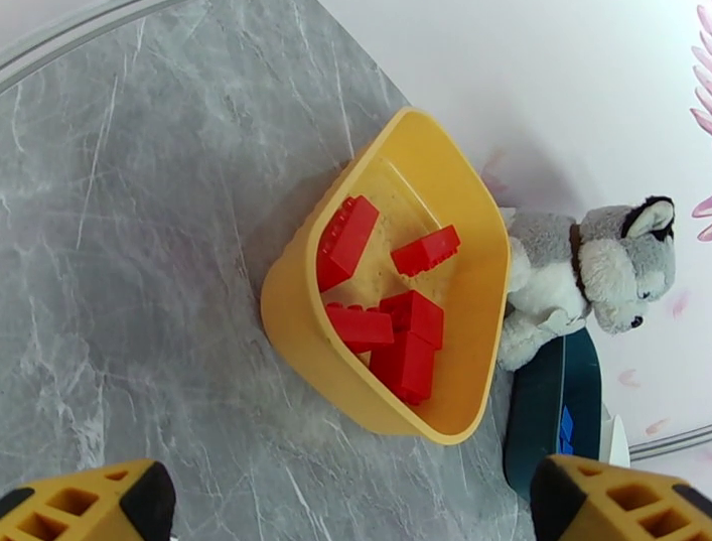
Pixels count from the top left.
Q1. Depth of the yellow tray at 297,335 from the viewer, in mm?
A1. 211 mm

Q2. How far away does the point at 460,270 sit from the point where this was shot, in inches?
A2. 15.5 in

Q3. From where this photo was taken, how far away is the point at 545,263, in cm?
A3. 35.4 cm

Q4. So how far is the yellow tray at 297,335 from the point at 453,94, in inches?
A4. 14.4 in

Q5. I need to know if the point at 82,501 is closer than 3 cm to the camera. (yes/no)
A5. No

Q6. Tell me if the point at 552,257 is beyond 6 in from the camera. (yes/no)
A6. Yes

